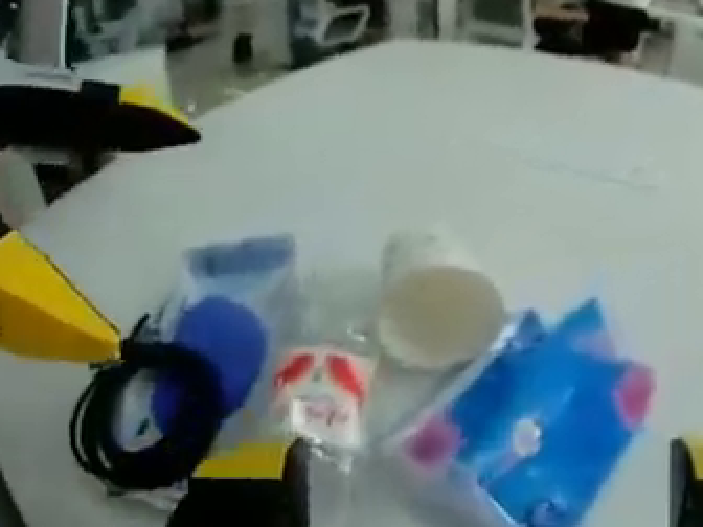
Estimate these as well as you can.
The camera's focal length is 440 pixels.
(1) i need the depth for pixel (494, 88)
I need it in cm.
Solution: 68.7
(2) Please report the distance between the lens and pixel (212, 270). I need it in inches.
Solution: 13.9
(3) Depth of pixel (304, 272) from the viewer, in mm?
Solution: 357
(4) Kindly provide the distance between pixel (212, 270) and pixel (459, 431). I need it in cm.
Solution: 24.1
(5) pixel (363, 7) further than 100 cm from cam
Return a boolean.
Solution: True
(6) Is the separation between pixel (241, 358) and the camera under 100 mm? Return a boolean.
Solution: False
